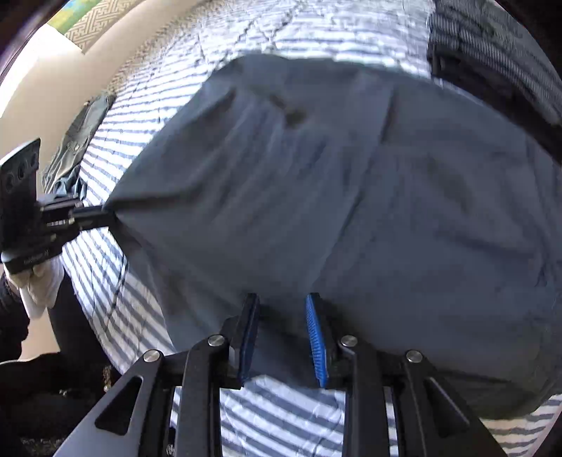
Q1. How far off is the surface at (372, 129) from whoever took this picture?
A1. 0.144 m

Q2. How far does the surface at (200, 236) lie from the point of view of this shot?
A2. 0.156 m

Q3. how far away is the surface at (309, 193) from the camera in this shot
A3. 0.145 m

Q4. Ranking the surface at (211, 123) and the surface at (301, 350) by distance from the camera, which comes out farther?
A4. The surface at (211, 123)

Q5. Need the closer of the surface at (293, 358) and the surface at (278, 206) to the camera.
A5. The surface at (293, 358)

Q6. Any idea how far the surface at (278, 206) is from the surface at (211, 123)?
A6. 0.118 m

